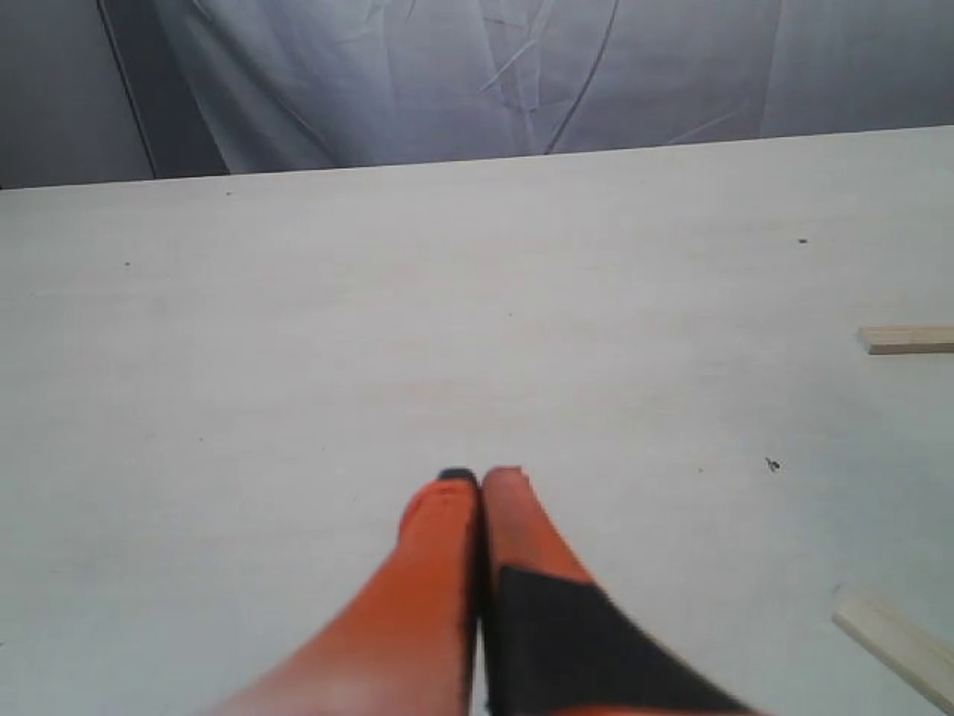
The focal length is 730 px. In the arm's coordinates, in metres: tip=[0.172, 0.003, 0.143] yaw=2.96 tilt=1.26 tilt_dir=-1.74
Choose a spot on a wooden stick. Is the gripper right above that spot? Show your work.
Wooden stick: at (905, 649)
Spot straight below the gripper: below the image
Gap right in the image ≈ 0.153 m
Gap up in the image ≈ 0.066 m
Image right, in the arm's axes = (cos(yaw), sin(yaw)) = (cos(2.96), sin(2.96)) = (-0.984, 0.181)
Image up, in the arm's axes = (-sin(yaw), cos(yaw)) = (-0.181, -0.984)
Move = gap right × image right + gap up × image up = 0.153 × (-0.984, 0.181) + 0.066 × (-0.181, -0.984) = (-0.162, -0.037) m
New position = tip + move = (0.172, 0.003) + (-0.162, -0.037) = (0.010, -0.034) m
Distance to move = √((-0.162)² + (-0.037)²) = 0.166 m
Lined up (within 0.02 m)? 0.166 ≥ 0.02, so no
